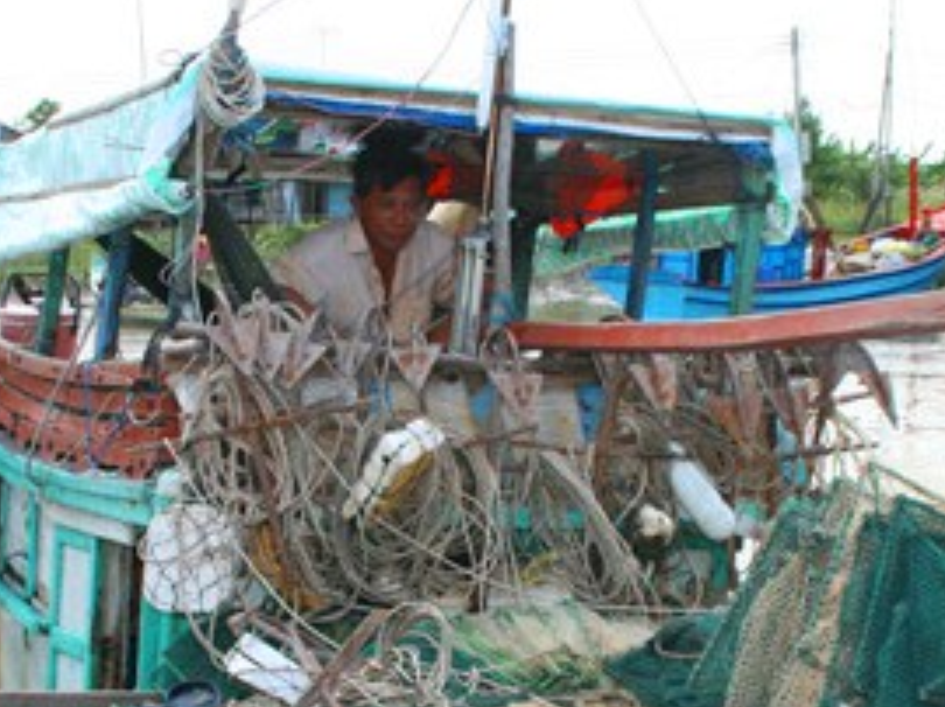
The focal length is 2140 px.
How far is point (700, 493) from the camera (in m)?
5.750
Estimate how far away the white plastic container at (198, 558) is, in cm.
510.2
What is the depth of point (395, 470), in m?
5.074
